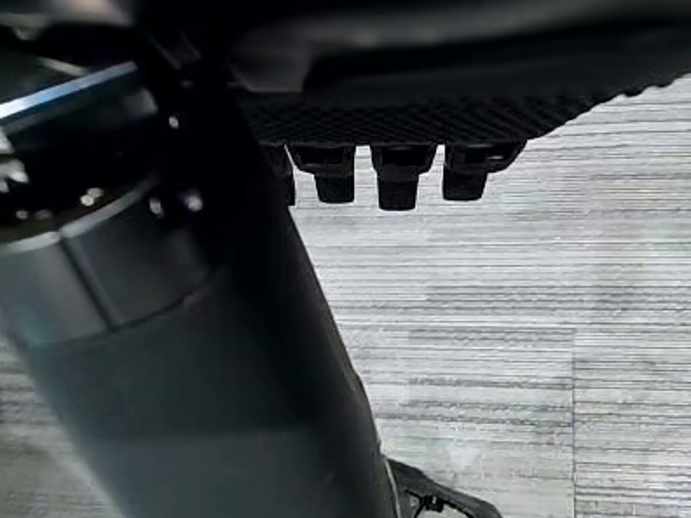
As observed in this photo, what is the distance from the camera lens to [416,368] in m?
0.602

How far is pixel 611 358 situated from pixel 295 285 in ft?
1.961

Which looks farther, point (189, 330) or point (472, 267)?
point (472, 267)

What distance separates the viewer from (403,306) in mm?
621

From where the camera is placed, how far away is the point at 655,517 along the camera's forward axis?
20.44 inches

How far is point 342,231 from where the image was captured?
0.656 m

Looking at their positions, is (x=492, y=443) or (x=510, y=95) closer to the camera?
(x=510, y=95)

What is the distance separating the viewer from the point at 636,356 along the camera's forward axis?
558 mm

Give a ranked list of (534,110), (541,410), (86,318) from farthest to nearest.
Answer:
1. (541,410)
2. (534,110)
3. (86,318)

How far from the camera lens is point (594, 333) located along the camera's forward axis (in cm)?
57.3

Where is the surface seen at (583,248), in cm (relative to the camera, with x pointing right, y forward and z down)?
(27.5, 59.5, -1.2)

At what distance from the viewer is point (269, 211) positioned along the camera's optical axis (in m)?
0.058

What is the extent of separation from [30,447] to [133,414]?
76.4 centimetres

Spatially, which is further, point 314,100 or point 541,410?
point 541,410

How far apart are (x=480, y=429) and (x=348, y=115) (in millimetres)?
569

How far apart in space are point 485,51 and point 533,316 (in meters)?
0.579

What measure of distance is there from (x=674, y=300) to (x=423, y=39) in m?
0.627

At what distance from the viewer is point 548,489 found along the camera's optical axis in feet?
1.793

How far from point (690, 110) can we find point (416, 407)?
46.6 centimetres

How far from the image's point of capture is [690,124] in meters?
0.601

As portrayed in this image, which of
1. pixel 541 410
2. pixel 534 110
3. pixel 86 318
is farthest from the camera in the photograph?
pixel 541 410

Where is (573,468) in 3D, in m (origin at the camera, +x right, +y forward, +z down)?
(0.251, 0.546, 0.230)

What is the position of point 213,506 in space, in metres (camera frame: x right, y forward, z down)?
(-0.015, 0.058, 0.029)
